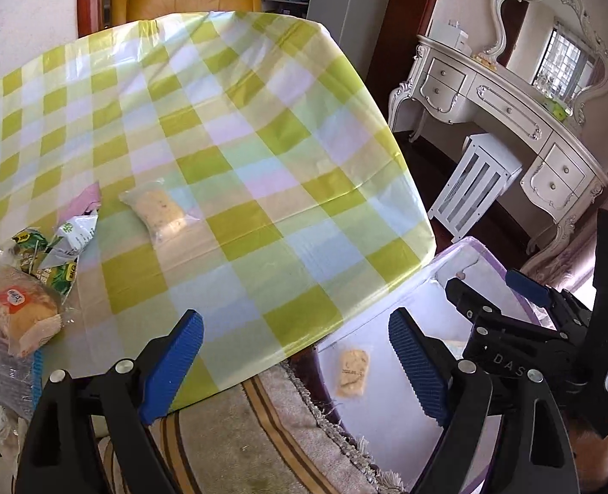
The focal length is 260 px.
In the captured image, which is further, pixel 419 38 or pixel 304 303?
pixel 419 38

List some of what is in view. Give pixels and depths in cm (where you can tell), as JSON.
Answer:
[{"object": "yellow-green checked tablecloth", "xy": [253, 138], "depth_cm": 32.5}, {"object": "blue-edged pack", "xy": [5, 376]}, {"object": "red sticker", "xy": [13, 297]}]

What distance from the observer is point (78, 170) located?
252mm

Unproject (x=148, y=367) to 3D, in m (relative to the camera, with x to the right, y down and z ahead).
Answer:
(-0.051, 0.040, 0.069)

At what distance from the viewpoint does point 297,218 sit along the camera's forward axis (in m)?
0.263

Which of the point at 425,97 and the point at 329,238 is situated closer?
the point at 329,238

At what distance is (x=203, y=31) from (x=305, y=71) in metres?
0.292

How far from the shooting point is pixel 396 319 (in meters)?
0.107

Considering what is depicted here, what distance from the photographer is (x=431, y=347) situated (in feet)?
0.266

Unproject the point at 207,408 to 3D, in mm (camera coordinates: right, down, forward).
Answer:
(-66, 111, 148)

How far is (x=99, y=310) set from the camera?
168 mm

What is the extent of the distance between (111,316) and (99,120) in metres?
0.356

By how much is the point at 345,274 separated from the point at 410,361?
0.147m

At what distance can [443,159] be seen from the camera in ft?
5.200

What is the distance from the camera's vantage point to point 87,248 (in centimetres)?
19.6

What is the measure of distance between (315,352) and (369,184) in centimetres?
19.7

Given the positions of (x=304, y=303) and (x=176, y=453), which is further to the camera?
(x=304, y=303)

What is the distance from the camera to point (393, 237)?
27.3cm
